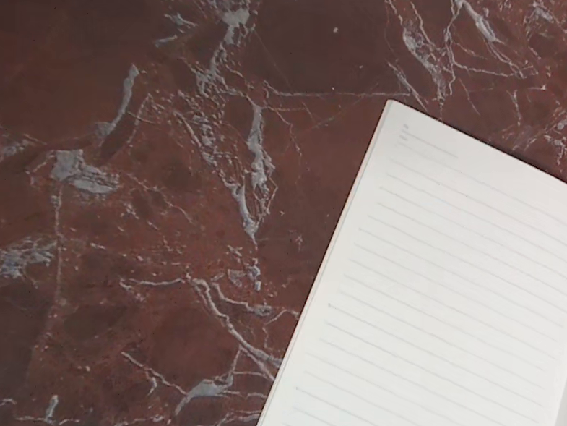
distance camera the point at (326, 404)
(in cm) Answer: The camera is 24.8 cm from the point at (326, 404).
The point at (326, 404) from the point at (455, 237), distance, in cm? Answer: Somewhere around 10.6 cm.
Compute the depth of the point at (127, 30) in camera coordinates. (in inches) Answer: That's 10.2 in.
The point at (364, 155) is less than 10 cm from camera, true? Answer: no
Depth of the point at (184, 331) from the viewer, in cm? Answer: 24.8 cm or so.
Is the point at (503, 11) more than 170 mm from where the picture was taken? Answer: yes
